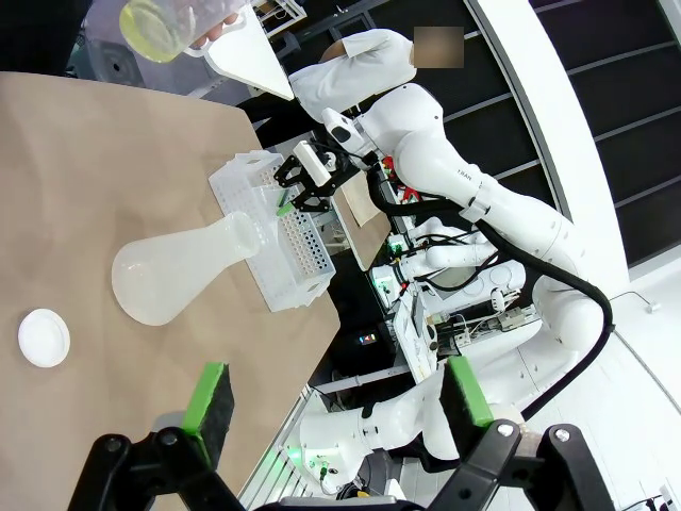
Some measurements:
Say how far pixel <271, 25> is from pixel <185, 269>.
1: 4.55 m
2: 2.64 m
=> 1
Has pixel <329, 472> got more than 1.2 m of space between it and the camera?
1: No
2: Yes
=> 1
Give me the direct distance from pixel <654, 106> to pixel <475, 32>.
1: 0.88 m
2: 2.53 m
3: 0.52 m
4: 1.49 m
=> 2
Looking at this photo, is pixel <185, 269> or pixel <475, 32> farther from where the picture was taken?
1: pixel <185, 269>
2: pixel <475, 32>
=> 2
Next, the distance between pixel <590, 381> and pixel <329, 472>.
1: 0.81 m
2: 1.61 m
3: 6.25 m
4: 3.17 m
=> 4
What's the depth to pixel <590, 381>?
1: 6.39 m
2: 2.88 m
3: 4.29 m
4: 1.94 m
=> 2
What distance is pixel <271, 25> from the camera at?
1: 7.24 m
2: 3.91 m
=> 2
